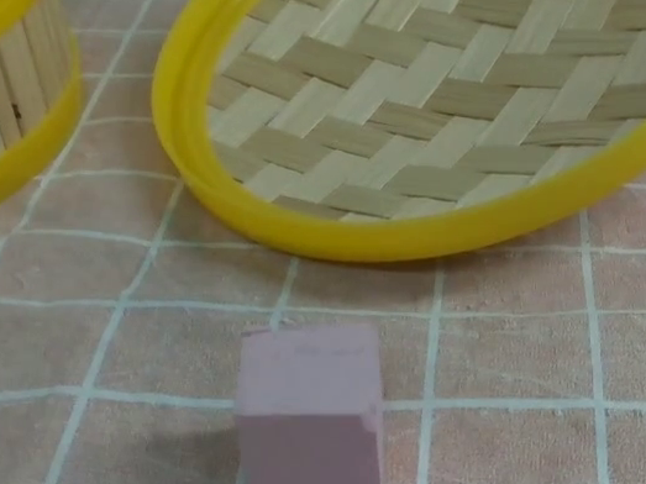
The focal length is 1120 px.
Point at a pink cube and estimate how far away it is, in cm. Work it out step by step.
Location: (309, 394)
Opposite edges: (236, 418), (382, 418)
Apparent size = 382 - 236 = 146 px
Real size ≈ 3.4 cm
Depth = focal length · real size / apparent size = 1120 · 3.4 / 146 = 26.1 cm
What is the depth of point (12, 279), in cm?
36.0
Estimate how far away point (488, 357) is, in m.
0.33
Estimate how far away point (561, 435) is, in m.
0.31
